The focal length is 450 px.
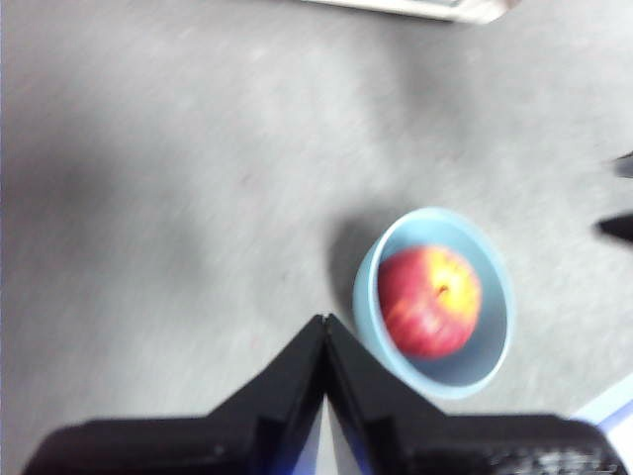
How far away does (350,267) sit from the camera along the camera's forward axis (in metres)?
0.342

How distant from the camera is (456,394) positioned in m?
0.278

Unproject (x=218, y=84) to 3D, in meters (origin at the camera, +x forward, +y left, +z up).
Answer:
(0.332, 0.078, 0.113)

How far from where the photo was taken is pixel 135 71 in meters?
0.305

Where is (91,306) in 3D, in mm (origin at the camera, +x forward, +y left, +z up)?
(255, 131, -38)

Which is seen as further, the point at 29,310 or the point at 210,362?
the point at 210,362

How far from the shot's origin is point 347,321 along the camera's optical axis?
12.90 inches

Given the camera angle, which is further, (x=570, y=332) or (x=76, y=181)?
(x=570, y=332)

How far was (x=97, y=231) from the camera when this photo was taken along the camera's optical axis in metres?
0.268

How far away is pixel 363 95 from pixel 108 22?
20.3 centimetres

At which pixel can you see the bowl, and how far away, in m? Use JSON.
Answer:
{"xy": [490, 345], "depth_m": 0.315}

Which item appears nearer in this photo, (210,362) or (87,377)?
(87,377)

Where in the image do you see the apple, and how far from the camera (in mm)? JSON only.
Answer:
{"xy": [430, 300], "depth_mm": 284}

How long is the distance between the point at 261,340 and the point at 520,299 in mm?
255

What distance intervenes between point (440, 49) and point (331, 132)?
0.586 ft

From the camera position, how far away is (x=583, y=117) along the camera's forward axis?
1.811ft

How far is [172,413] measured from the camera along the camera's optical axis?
258 mm

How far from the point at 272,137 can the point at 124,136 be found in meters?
0.103

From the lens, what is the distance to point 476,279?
1.113 feet
